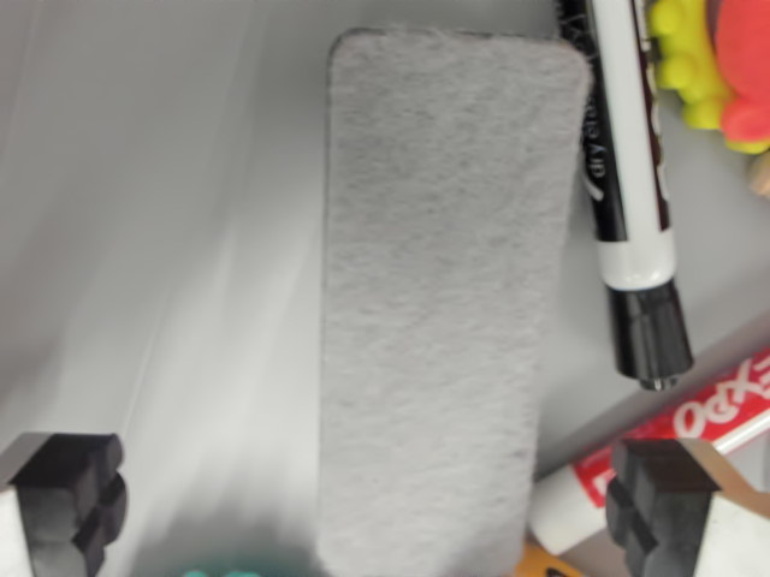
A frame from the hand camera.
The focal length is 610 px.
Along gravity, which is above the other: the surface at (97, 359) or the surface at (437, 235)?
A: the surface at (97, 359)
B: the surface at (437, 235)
B: the surface at (437, 235)
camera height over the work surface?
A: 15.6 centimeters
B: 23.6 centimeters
A: 15.6 centimeters
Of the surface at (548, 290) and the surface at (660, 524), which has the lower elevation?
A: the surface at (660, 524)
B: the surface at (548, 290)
B: the surface at (548, 290)
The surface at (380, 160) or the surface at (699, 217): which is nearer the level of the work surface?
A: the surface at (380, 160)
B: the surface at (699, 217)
B: the surface at (699, 217)
